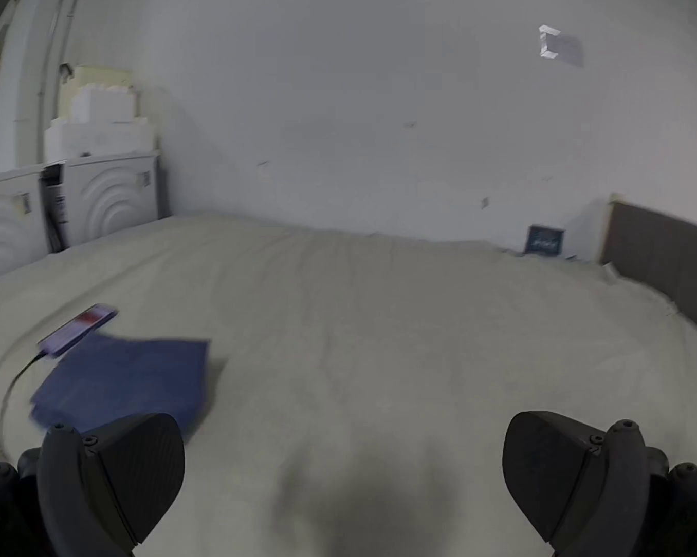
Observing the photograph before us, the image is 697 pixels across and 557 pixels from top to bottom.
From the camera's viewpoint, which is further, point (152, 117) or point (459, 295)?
point (152, 117)

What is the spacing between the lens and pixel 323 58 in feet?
3.303

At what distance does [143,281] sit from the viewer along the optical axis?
56.9 cm

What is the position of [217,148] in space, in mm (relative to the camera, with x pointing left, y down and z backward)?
(644, -640, -1249)

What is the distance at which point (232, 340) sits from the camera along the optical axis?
0.426m

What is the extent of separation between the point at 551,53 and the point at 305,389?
4.911 ft

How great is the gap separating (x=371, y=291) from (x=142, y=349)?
44.5cm

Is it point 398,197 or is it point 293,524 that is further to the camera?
point 398,197

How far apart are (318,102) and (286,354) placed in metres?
1.098

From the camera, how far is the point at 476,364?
409 mm

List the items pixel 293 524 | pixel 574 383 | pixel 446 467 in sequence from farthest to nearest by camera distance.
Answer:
pixel 574 383
pixel 446 467
pixel 293 524

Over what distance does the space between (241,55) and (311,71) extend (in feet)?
1.270

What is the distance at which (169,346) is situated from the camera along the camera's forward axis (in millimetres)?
315

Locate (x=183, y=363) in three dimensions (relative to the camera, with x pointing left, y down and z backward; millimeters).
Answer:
(194, 101, -299)

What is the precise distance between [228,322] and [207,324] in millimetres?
37

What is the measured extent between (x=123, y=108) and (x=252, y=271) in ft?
3.871

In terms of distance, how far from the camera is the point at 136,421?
6.0 centimetres

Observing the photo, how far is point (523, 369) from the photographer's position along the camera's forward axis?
39.0cm

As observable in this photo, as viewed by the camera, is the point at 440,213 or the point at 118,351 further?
the point at 440,213

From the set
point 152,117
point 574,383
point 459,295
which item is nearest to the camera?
point 574,383

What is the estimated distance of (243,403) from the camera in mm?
314

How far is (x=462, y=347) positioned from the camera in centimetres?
44.9

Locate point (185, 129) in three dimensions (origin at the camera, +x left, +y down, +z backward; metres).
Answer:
(0.854, -0.782, -1.238)
